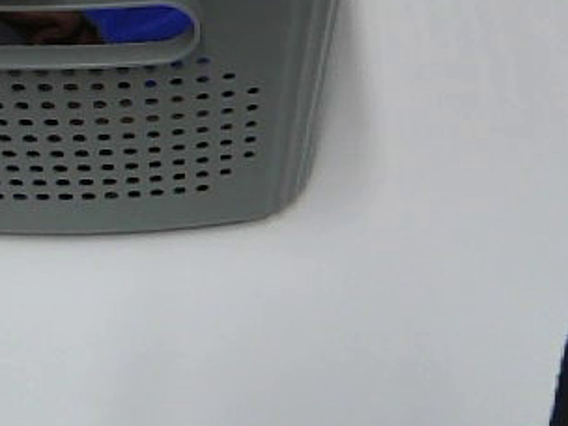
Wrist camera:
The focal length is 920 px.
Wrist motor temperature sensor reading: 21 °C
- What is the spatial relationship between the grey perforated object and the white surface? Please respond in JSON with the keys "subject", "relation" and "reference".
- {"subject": "grey perforated object", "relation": "on", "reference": "white surface"}
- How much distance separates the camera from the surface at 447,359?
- 42 cm
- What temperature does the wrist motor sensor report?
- 21 °C
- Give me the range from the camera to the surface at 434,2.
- 56 cm
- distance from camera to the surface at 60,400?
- 39 cm
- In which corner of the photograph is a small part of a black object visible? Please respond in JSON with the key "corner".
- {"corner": "bottom right"}
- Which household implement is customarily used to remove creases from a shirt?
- A clothes iron
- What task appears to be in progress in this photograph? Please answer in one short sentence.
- The task may involve placing items into a basket or removing them from it, although the photograph does not show which.
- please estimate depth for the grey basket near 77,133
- 37 cm
